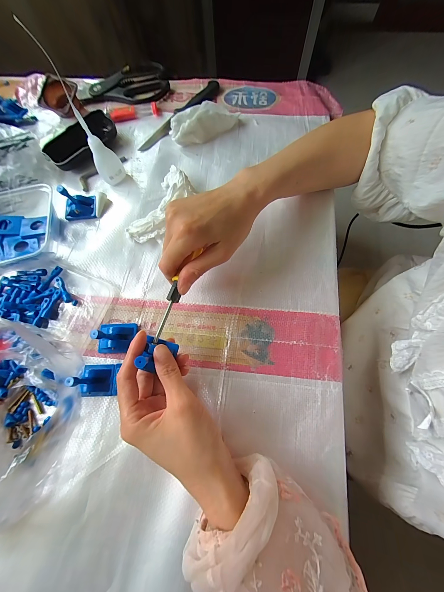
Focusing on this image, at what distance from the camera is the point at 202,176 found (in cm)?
35.5

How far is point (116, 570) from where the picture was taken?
0.223 meters

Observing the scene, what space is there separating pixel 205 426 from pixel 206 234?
16.7 cm

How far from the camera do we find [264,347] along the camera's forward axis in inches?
10.90

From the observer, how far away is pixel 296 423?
25.3 centimetres

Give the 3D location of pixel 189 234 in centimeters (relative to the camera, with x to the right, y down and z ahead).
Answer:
(-2.9, -5.5, 21.7)

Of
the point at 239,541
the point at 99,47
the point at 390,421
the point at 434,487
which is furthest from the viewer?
the point at 99,47

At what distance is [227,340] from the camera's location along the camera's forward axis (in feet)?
0.923

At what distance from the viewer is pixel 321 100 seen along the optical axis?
16.12 inches

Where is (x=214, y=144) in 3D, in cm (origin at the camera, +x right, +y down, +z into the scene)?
(-1.2, -23.4, 37.4)

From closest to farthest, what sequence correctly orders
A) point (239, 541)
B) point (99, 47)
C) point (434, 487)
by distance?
point (239, 541) < point (434, 487) < point (99, 47)

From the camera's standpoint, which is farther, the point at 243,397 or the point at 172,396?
the point at 243,397

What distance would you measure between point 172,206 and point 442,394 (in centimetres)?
33.6

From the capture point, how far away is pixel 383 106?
282mm

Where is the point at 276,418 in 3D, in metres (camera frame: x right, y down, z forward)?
(0.057, 0.129, 0.255)

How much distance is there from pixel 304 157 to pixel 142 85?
13.50 inches

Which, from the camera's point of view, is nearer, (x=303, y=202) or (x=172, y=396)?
(x=172, y=396)

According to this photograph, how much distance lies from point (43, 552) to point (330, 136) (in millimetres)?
535

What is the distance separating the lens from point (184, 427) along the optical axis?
19.2 cm

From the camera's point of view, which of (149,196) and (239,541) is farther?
(149,196)

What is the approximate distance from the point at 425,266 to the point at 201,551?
411 millimetres

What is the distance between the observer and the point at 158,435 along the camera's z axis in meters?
0.195

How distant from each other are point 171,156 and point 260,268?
0.749ft
